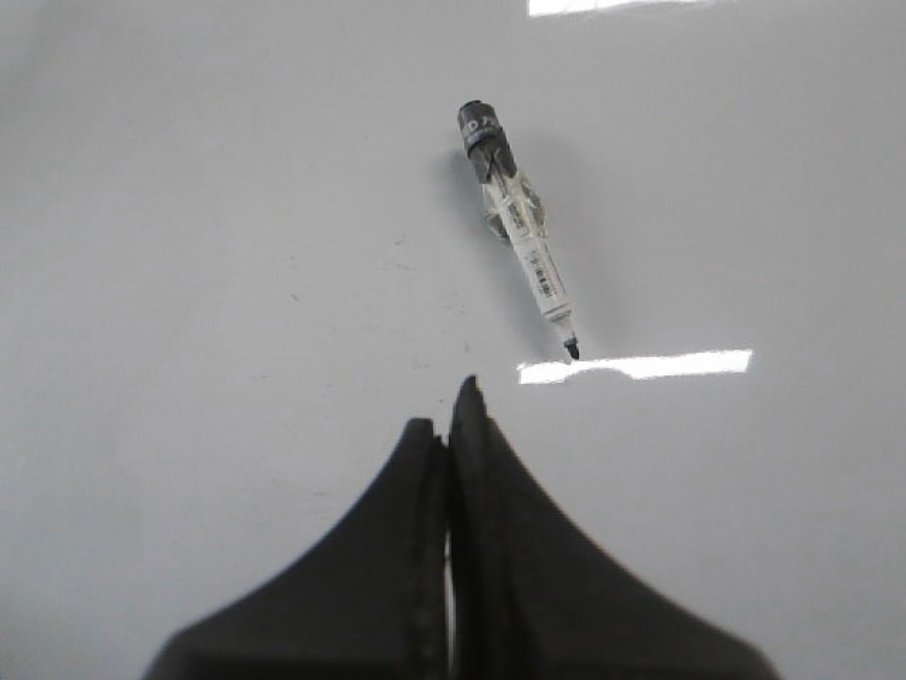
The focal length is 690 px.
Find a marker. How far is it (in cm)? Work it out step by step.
Location: (514, 208)
Endpoints: (462, 108), (576, 336)
Size in pixels = √((576 - 462)² + (336 - 108)²) = 255 px
Real size ≈ 12.6 cm
Distance = focal length × real size / size in pixels = 690 × 12.6 / 255 = 34.1 cm
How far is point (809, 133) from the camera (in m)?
0.361
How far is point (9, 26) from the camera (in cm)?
38.5
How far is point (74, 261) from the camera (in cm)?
36.6
